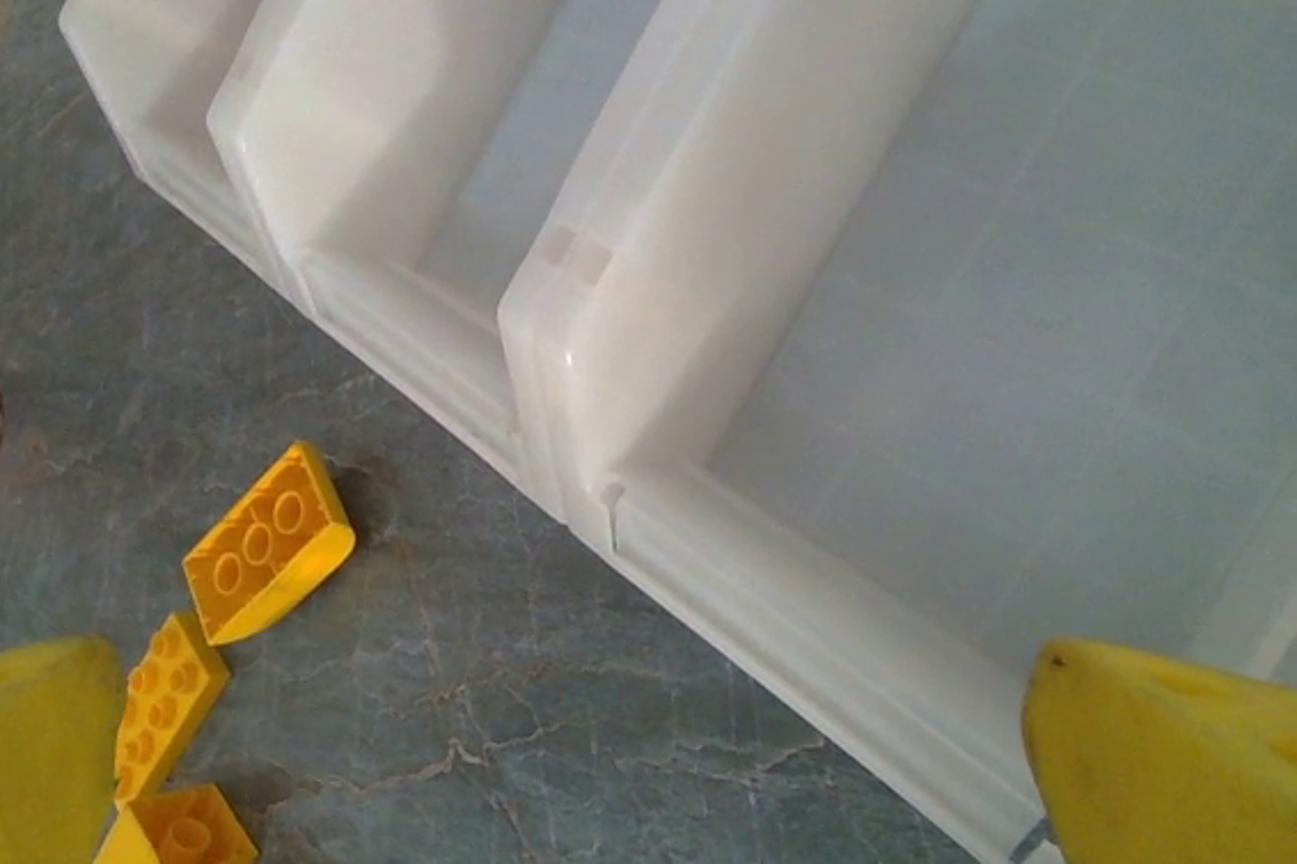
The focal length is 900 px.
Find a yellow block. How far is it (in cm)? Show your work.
Location: (285, 537)
Opposite edges: (230, 513), (310, 593)
Span in the image = sqrt((310 - 230)^2 + (593 - 513)^2) = 113 px
Physical span ≈ 3.6 cm
Distance = focal length * physical span / span in the image = 900 * 3.6 / 113 = 28.7 cm
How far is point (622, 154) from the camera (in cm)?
16.1
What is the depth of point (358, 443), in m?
0.293
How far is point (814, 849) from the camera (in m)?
0.193
